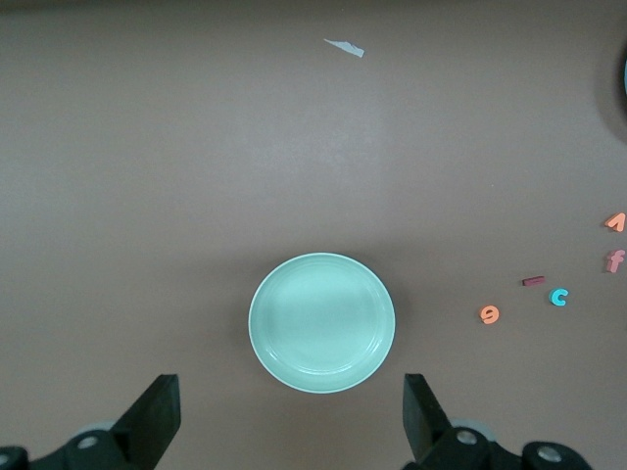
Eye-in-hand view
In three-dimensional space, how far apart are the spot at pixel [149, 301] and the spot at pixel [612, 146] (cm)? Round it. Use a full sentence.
A string stretched from the spot at pixel [149, 301] to the spot at pixel [612, 146] would measure 67 cm.

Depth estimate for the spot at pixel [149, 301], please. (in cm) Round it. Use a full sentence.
As far as I can tell, the spot at pixel [149, 301] is 53 cm from the camera.

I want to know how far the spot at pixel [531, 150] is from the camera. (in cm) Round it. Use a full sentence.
Seen from the camera, the spot at pixel [531, 150] lies at a depth of 51 cm.

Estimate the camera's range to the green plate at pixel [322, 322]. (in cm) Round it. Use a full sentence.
The depth at the green plate at pixel [322, 322] is 53 cm.

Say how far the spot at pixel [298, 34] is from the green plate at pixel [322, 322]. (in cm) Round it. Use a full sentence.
The actual distance between the spot at pixel [298, 34] and the green plate at pixel [322, 322] is close to 39 cm.

